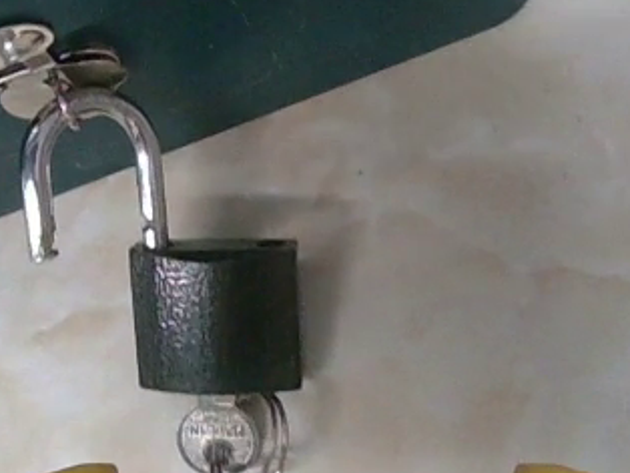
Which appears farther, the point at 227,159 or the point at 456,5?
the point at 227,159

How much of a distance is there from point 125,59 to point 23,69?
1.7cm

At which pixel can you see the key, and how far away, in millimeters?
[225, 439], 144 millimeters

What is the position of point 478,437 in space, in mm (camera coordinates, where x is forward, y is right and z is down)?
(147, 30, 37)

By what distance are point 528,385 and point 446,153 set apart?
0.047 metres

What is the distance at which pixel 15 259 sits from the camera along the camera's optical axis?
0.605 feet

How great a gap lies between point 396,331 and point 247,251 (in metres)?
0.036

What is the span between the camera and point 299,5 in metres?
0.127

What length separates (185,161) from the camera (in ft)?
0.574

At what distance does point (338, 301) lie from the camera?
159 millimetres

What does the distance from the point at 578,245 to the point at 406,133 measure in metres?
0.040

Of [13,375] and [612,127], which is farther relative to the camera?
[13,375]

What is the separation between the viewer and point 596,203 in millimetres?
147

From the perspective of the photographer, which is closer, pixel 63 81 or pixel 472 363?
pixel 63 81

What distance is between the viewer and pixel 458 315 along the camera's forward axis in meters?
0.151

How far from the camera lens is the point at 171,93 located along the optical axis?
0.481 ft

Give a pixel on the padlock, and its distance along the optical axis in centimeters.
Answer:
(215,313), 13.5 centimeters

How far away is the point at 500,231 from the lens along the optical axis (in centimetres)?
15.1

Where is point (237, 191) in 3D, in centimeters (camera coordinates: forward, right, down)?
(17.0, -1.7, -1.0)
